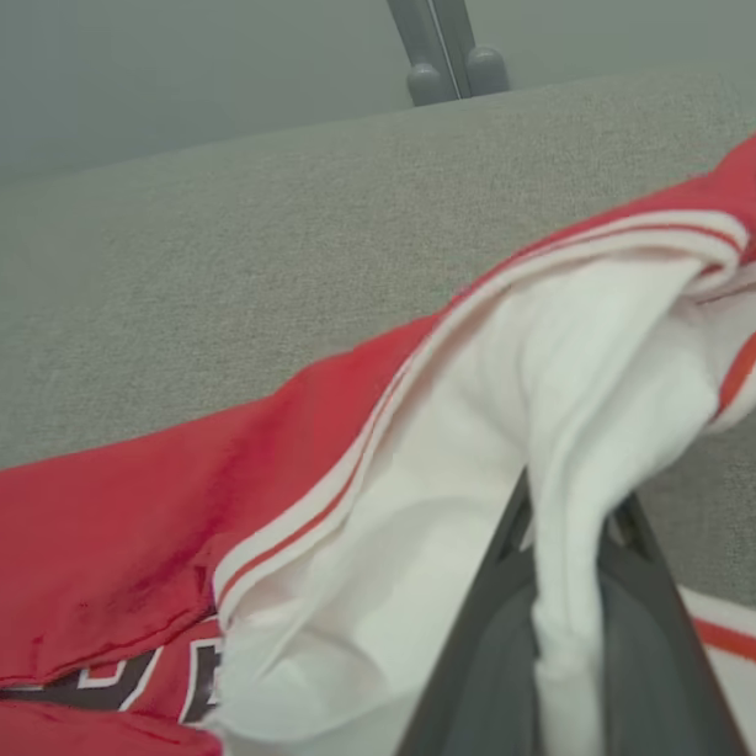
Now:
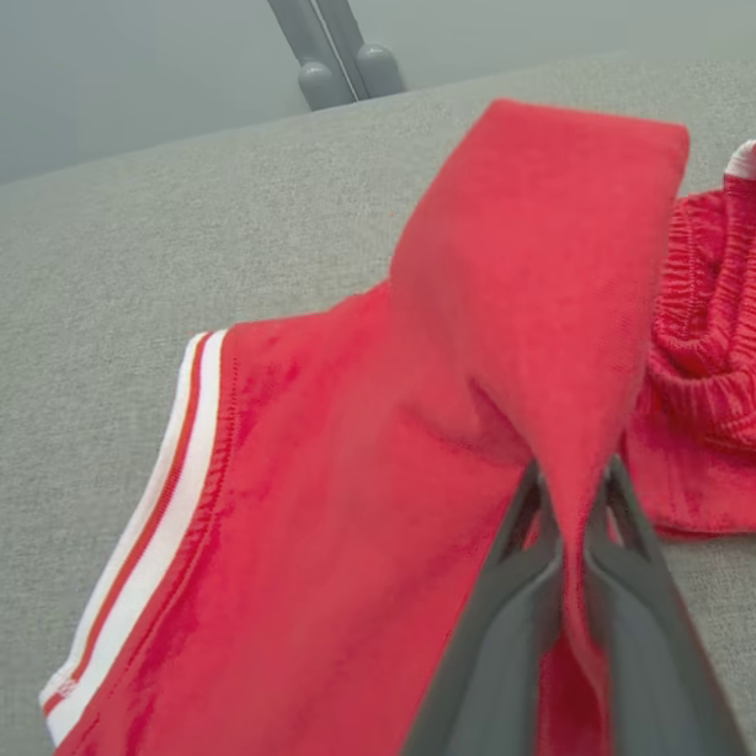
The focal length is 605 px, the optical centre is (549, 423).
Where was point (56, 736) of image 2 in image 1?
hidden
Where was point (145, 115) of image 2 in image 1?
[254, 107]
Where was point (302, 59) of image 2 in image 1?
[413, 60]
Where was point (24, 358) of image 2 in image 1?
[158, 329]
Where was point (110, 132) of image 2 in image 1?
[217, 123]
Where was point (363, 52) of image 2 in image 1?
[474, 54]
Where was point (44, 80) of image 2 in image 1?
[160, 68]
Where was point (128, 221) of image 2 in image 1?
[267, 197]
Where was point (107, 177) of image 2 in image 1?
[242, 155]
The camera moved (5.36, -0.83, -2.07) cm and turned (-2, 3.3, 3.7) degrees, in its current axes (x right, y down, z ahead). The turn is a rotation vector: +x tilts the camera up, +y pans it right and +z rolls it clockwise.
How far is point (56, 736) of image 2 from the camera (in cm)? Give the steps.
In image 1: hidden, so can't triangulate
Depth ≈ 18.9 cm
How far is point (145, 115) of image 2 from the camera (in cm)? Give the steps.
In image 1: (254, 107)
Lens distortion: too large to triangulate
Depth ≈ 60.2 cm
